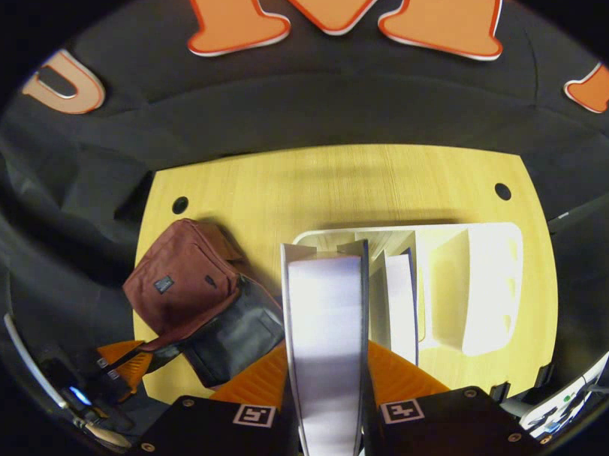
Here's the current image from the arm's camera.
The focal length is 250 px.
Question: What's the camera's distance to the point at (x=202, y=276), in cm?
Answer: 41.6

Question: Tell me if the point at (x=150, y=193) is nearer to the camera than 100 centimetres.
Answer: yes

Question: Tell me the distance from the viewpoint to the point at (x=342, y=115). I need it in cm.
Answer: 39.4

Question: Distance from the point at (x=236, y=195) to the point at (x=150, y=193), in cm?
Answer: 30.3

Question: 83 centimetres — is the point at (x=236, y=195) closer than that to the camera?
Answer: yes

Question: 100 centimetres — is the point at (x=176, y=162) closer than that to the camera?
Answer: yes

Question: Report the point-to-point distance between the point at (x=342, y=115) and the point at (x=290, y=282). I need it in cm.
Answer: 39.6

